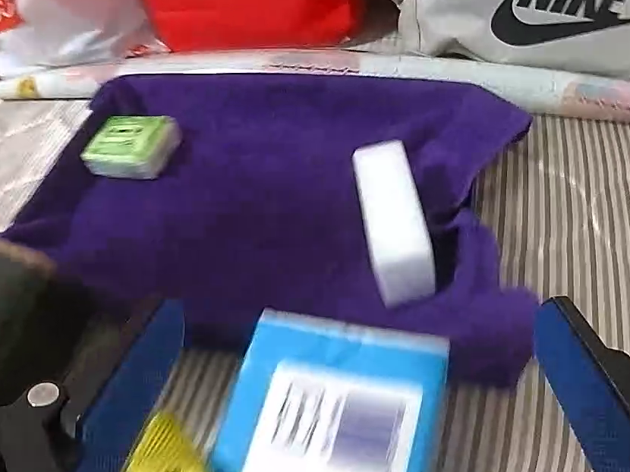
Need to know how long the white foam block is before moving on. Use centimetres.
9

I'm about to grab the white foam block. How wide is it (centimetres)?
3

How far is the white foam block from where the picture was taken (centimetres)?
23

